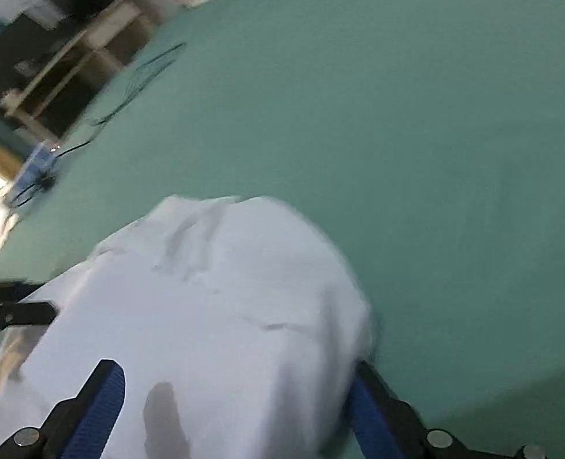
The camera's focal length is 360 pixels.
Pixel (350,32) lies at roughly 26 cm from the camera.
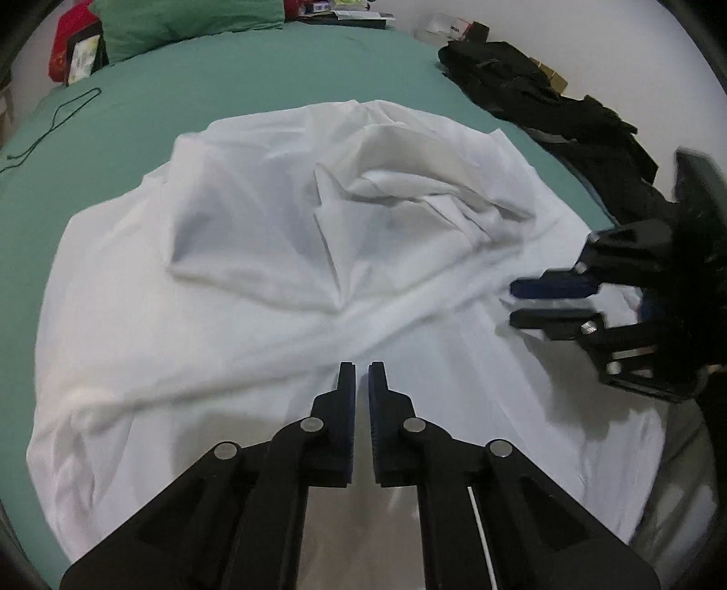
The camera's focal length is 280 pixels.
Pixel (565,156) lies at roughly 34 cm from the camera.
